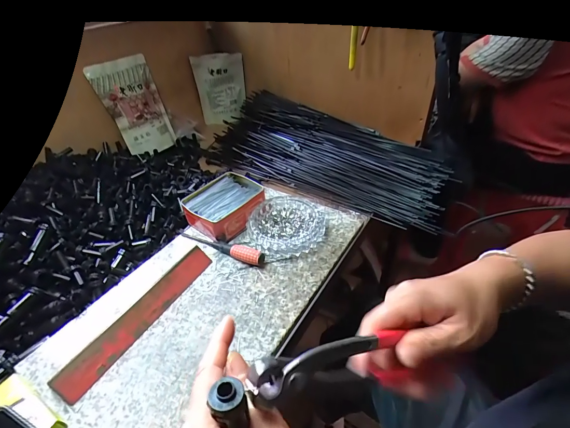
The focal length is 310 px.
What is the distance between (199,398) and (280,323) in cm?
23.1

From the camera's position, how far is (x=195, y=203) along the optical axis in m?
0.544

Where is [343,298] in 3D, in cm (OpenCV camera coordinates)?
(22.2, 32.1, 118.3)

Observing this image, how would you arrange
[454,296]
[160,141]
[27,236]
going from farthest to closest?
1. [160,141]
2. [27,236]
3. [454,296]

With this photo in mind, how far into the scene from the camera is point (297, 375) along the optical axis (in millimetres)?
178

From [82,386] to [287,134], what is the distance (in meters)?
0.632

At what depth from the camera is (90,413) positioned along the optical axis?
33.2 cm

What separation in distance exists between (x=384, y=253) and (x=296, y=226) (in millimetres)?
872

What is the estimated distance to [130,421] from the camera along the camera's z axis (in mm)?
323

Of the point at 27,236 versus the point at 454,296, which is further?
the point at 27,236

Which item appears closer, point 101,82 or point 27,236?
point 27,236

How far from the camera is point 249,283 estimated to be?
449mm

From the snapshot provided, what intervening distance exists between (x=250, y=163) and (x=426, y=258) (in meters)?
0.931

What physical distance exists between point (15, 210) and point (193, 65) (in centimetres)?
56.6

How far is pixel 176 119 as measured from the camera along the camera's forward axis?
2.877 feet

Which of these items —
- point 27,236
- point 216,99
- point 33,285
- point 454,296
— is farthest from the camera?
point 216,99

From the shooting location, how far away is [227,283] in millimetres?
453

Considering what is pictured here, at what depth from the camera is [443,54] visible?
0.656 meters

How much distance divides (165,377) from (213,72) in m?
0.789

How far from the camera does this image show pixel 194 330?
400mm

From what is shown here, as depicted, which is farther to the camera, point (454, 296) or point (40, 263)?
point (40, 263)

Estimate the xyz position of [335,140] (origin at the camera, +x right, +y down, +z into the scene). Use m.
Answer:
(0.122, -0.177, 0.748)

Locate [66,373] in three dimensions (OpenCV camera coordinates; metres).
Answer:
(-0.245, 0.179, 0.348)
